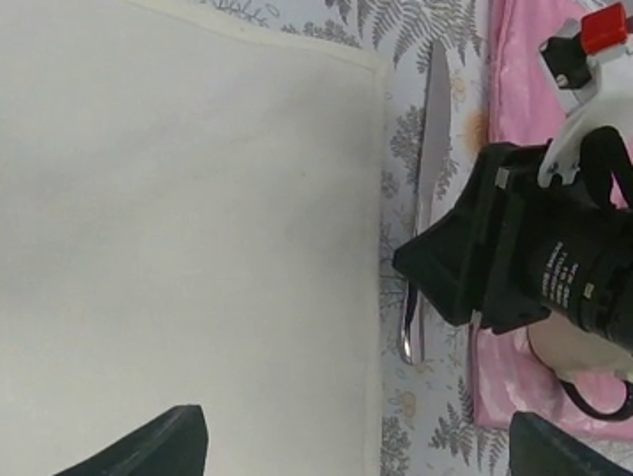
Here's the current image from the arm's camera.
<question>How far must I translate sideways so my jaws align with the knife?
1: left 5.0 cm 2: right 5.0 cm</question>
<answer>2</answer>
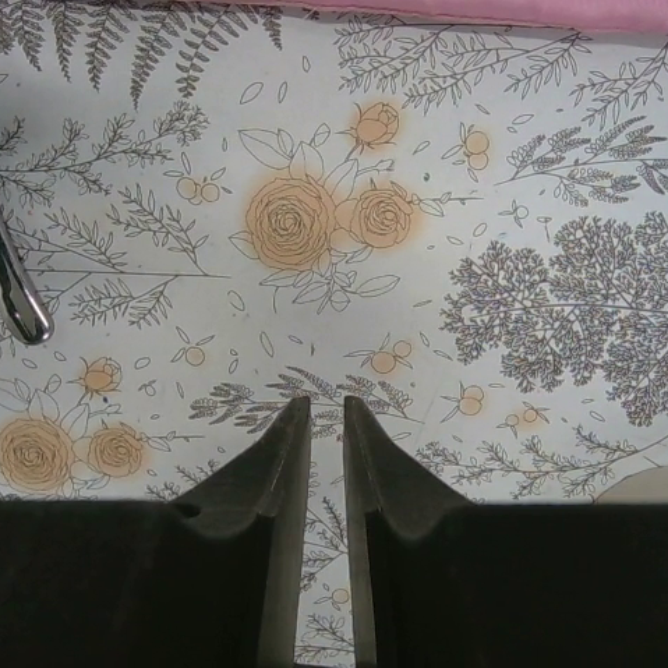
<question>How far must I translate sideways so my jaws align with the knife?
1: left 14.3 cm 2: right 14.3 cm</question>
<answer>1</answer>
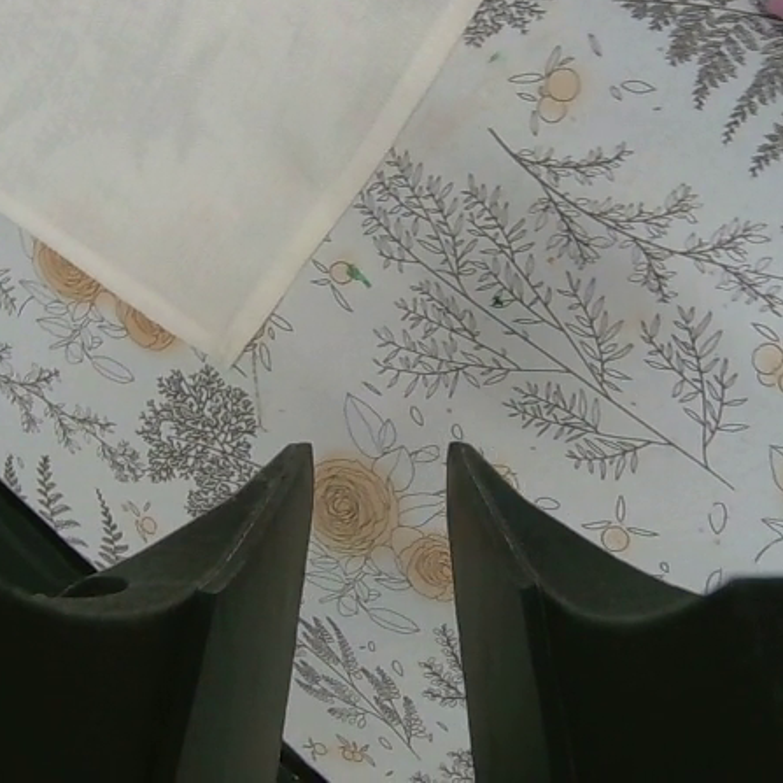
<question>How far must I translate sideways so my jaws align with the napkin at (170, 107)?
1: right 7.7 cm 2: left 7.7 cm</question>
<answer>2</answer>
